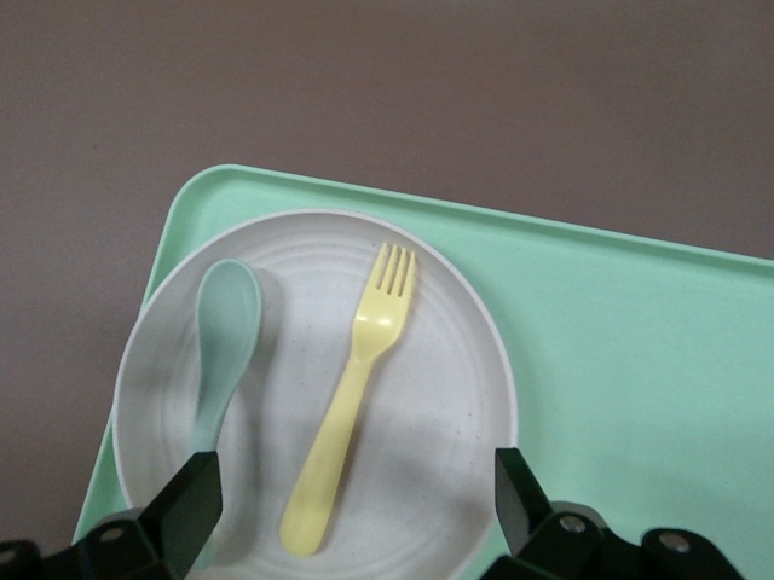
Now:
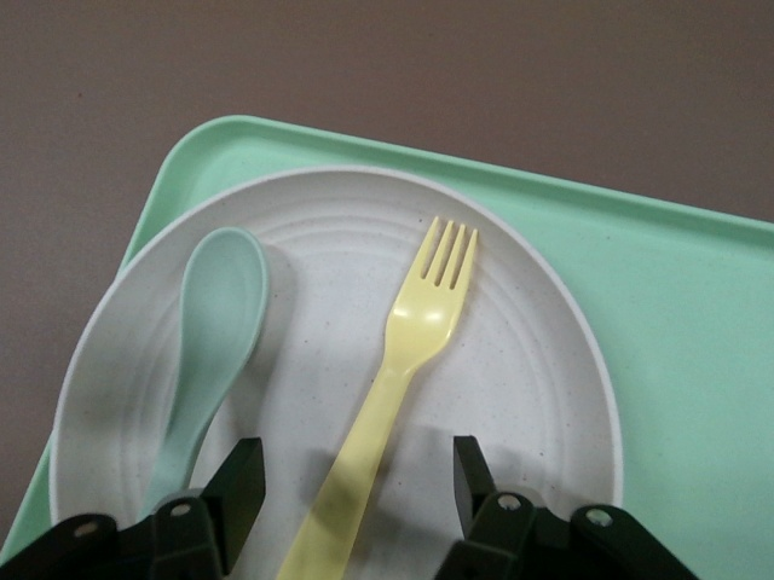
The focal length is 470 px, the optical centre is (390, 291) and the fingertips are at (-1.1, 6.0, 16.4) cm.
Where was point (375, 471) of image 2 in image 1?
[350, 434]
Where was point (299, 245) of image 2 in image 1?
[283, 267]
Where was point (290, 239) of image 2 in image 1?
[276, 263]
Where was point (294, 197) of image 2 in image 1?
[277, 232]
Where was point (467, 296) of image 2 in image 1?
[412, 300]
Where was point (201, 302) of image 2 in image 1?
[211, 319]
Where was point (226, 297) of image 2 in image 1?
[230, 314]
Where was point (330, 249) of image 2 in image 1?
[307, 269]
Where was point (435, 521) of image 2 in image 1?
[397, 468]
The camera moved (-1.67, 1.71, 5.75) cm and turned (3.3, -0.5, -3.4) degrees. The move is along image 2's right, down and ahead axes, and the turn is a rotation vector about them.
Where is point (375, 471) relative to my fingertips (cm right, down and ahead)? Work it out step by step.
Same point in image 1: (350, 434)
Lens distortion: small
Without the rotation = (350, 434) rotated by (-3.3, 0.5, 3.4) degrees = (344, 461)
Disparity in x = 344 - 375 = -31 px
Pixels from centre = 344 - 390 = -46 px
Depth = (focal length · move right - pixels from centre · move ahead) / disparity = (470 · (-1.67) - (-46) · 5.75) / (-31) = (-784.9 - (-264.5)) / (-31) = -520.4 / (-31) = 16.8 cm
Right of the camera = (x - centre x) · depth / focal length = (375 - 390) · 16.8 / 470 = -0.5 cm
Down from the camera = (y - centre y) · depth / focal length = (471 - 291) · 16.8 / 470 = 6.4 cm
From the fingertips = (right, down, depth) - fingertips = (-0.5, 6.4, 16.8) - (-1.1, 6.0, 16.4) = (0.6, 0.4, 0.4) cm
Between the fingers? yes
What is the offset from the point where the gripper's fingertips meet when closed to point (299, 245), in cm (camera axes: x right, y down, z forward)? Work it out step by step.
Same point in image 1: (283, 267)
Lens distortion: small
Without the rotation = (283, 267) rotated by (-3.3, 0.5, 3.4) degrees = (288, 288)
Disparity in y = 288 - 245 = 43 px
Pixels from centre = 288 - 291 = -3 px
Depth = (focal length · move down - pixels from centre · move ahead) / disparity = (470 · 1.71 - (-3) · 5.75) / 43 = (803.7 - (-17.25)) / 43 = 820.95 / 43 = 19.1 cm
Right of the camera = (x - centre x) · depth / focal length = (299 - 390) · 19.1 / 470 = -3.7 cm
Down from the camera = (y - centre y) · depth / focal length = (245 - 291) · 19.1 / 470 = -1.9 cm
From the fingertips = (right, down, depth) - fingertips = (-3.7, -1.9, 19.1) - (-1.1, 6.0, 16.4) = (-2.6, -7.9, 2.7) cm
Between the fingers? no
